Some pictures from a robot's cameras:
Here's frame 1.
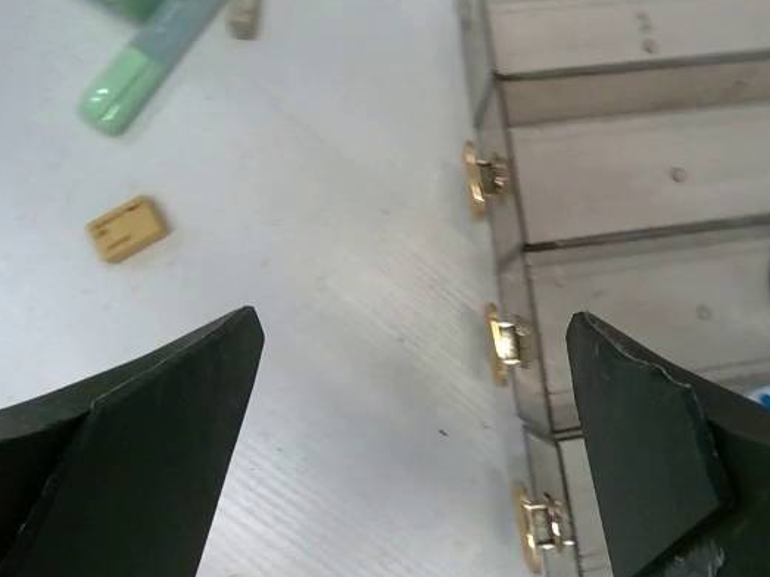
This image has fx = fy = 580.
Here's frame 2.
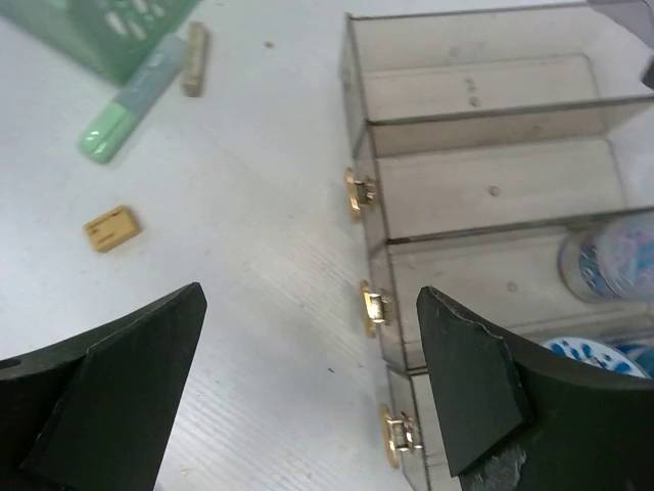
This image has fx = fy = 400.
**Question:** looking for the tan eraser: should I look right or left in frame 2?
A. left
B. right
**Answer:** A.

